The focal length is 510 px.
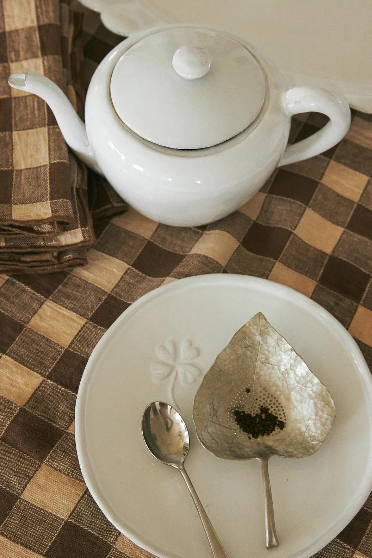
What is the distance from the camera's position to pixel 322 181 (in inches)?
26.9

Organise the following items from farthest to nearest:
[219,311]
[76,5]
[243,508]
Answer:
[76,5]
[219,311]
[243,508]

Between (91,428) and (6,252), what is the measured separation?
23cm

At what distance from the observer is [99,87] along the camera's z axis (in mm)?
504

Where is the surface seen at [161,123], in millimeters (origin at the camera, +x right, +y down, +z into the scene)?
(-23, -145, 470)

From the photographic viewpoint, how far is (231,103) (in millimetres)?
477

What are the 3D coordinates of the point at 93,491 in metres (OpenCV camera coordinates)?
(-0.08, 0.19, 0.45)

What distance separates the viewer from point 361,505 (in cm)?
45

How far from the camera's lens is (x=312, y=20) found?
0.70 meters

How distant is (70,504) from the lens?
48cm

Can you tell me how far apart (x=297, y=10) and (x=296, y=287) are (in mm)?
400

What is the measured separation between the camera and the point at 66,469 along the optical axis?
0.50 meters

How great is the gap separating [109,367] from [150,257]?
0.54ft

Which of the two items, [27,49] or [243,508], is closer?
[243,508]

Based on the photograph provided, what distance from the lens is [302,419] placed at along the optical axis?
47 centimetres

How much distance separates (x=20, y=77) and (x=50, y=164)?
12 centimetres

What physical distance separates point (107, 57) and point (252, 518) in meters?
0.47

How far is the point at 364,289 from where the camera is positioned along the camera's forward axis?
0.61 m

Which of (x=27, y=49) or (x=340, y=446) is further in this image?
(x=27, y=49)

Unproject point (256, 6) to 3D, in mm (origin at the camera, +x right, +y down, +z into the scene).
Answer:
(100, -384, 711)

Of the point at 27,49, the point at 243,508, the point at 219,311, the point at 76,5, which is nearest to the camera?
the point at 243,508

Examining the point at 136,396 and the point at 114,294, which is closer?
the point at 136,396

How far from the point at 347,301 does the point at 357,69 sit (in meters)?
0.32
